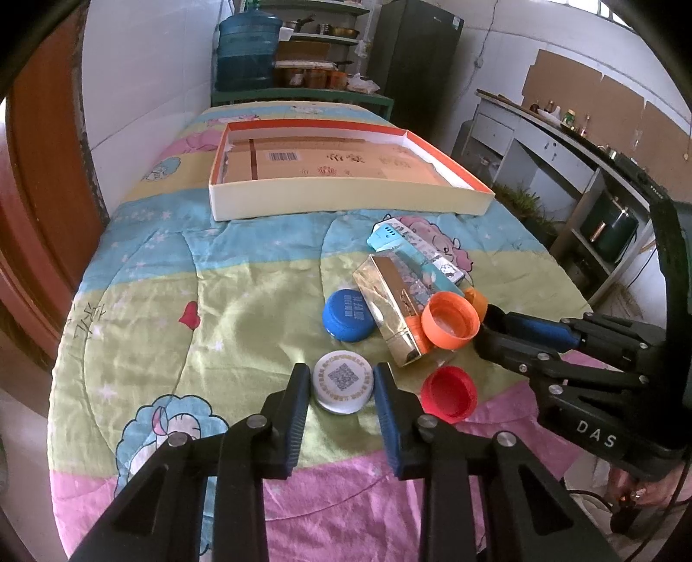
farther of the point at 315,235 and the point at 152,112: point at 152,112
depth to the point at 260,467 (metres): 0.060
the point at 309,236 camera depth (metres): 0.196
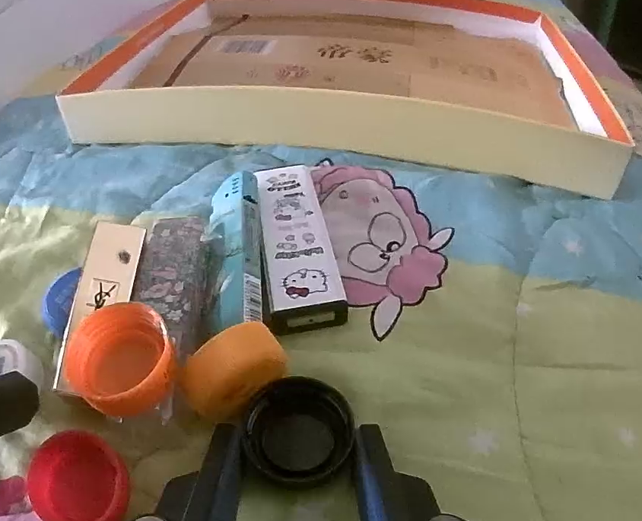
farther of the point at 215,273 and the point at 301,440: point at 215,273
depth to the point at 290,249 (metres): 0.164
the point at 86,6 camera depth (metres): 0.373
